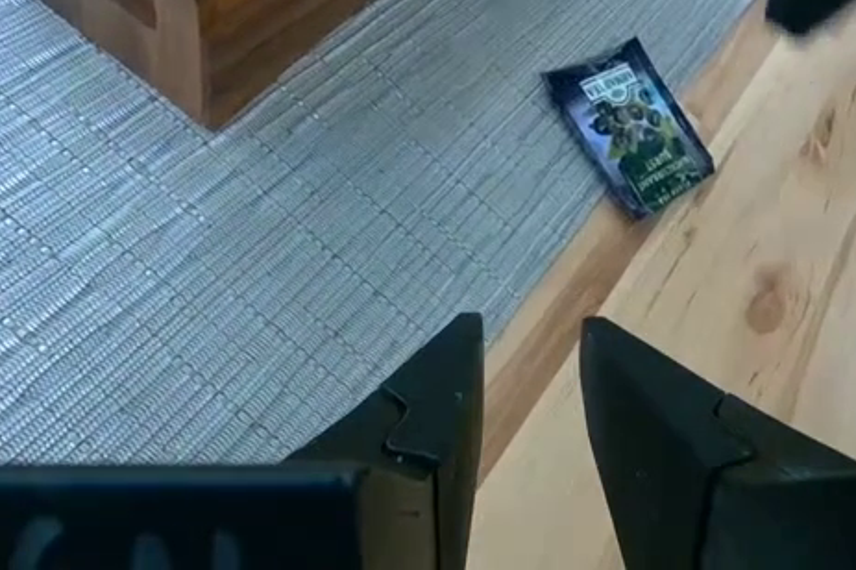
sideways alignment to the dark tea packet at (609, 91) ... right by 1.7 inches
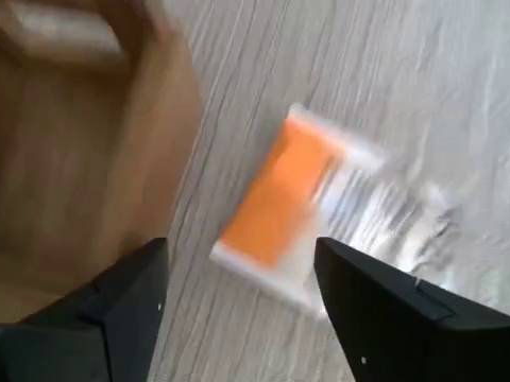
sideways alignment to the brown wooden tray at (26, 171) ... left by 3.3 inches
